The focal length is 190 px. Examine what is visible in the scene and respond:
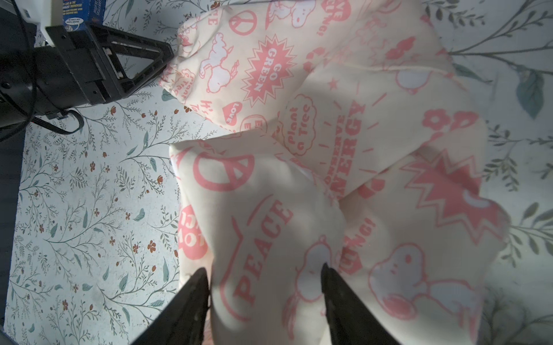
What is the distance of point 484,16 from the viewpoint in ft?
0.542

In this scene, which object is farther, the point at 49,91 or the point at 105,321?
the point at 105,321

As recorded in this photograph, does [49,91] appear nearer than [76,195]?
Yes

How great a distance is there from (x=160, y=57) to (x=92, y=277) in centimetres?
36.4

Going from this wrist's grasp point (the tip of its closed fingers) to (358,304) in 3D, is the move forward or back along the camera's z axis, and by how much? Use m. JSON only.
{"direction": "back", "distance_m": 0.023}

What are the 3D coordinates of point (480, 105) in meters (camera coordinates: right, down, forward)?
(0.176, -0.051, 0.162)

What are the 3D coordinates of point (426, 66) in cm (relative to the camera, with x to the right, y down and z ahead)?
(10.8, -6.7, 13.3)

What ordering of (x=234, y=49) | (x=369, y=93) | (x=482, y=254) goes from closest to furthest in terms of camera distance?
(x=482, y=254) → (x=369, y=93) → (x=234, y=49)

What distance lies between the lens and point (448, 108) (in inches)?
4.75

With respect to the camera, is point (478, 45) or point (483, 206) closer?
point (483, 206)

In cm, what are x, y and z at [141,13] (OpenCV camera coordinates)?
(-22.4, -25.6, 33.8)

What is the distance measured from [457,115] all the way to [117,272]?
1.486 feet

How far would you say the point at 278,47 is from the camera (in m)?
0.216

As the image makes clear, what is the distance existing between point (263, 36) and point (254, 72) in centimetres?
4.1

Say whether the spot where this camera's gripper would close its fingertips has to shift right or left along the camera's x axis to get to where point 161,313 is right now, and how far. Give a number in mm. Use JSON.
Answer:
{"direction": "left", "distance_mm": 35}

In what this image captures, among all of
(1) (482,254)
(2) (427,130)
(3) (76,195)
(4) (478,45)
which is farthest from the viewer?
(3) (76,195)

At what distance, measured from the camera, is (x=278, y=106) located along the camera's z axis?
0.212 m

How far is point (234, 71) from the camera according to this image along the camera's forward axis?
0.231m

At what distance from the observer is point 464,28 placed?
6.68 inches

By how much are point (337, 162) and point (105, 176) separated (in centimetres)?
39.2

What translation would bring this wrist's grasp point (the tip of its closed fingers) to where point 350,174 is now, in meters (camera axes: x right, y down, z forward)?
(0.057, -0.048, 0.043)

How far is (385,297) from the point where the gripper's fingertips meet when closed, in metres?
0.064

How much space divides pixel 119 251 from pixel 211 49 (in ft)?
1.063

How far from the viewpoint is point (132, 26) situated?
34.3cm

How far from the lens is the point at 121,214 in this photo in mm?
319

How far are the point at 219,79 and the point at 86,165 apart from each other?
327 mm

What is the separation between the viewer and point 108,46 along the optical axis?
0.634ft
